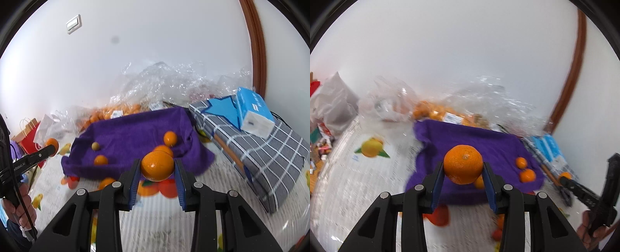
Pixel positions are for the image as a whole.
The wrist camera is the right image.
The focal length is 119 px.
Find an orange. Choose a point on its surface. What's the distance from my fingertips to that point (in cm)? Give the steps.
Where the fingertips would meet: pixel (462, 165), depth ≈ 13.1 cm
Orange: pixel (463, 164), depth ≈ 10.5 cm
Ahead = object depth − fingertip depth = 10.5 − 13.1 = -2.6 cm
Right of the fingertips ≈ 0.1 cm
Down from the fingertips ≈ -0.8 cm
Total distance = √(ahead² + right² + down²) = √((-2.6)² + 0.1² + (-0.8)²) = 2.7 cm
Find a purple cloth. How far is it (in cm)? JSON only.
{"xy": [474, 139], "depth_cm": 36.7}
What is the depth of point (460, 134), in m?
0.348
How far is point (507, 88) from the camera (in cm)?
47.6
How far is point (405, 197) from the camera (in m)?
0.063
